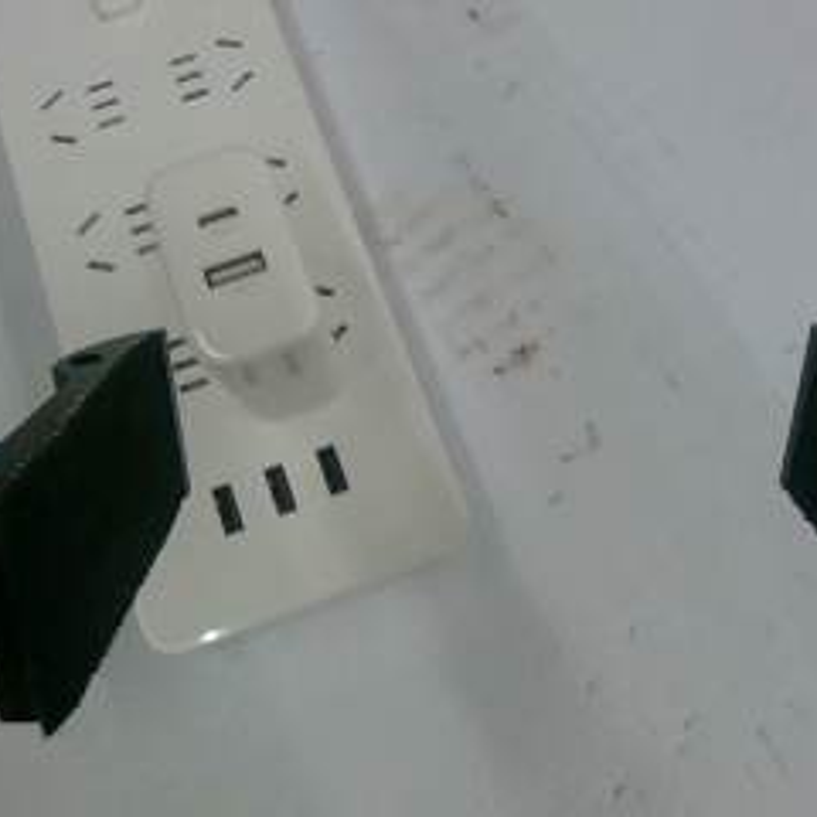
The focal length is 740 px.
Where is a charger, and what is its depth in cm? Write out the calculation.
Location: (239, 297)
Edge pixels: (190, 162), (285, 413)
Size in the image = √((285 − 190)² + (413 − 162)²) = 268 px
Real size ≈ 6.9 cm
Depth = focal length × real size / size in the image = 740 × 6.9 / 268 = 19.1 cm
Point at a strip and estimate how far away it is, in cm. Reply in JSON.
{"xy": [131, 154], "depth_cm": 21.0}
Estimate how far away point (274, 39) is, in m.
0.219
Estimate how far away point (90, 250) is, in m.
0.203
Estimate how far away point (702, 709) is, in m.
0.204
